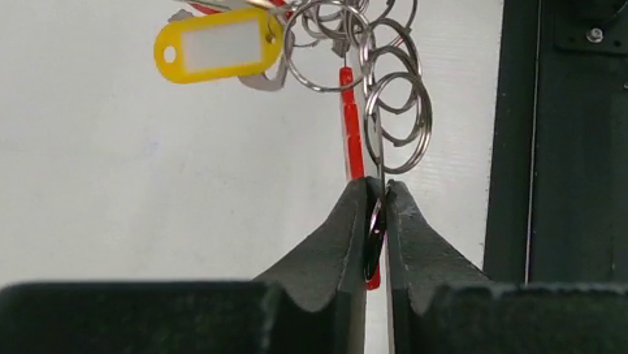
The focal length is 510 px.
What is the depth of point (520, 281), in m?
0.400
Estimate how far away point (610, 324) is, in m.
0.032
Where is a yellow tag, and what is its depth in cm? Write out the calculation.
Pixel: (237, 43)
Opposite edges: (215, 15), (222, 77)
Size in pixels = sqrt((222 - 215)^2 + (77 - 15)^2) = 62 px
Actual size ≈ 2.1 cm
Distance from the camera = focal length * actual size / size in pixels = 510 * 2.1 / 62 = 17.3 cm
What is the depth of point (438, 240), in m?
0.100
